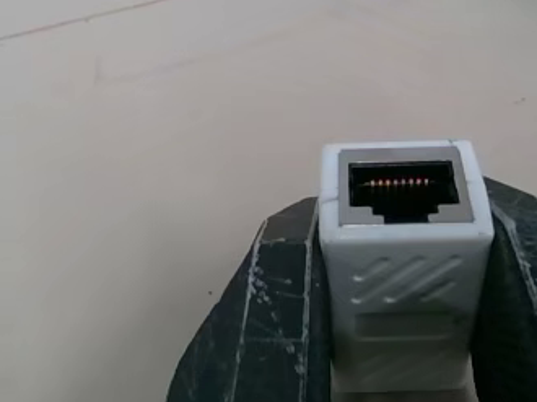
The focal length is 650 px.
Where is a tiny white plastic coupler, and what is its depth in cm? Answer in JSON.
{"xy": [401, 261], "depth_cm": 7.6}
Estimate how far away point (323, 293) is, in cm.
7.7
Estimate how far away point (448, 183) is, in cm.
8.3
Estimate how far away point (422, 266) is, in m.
0.076
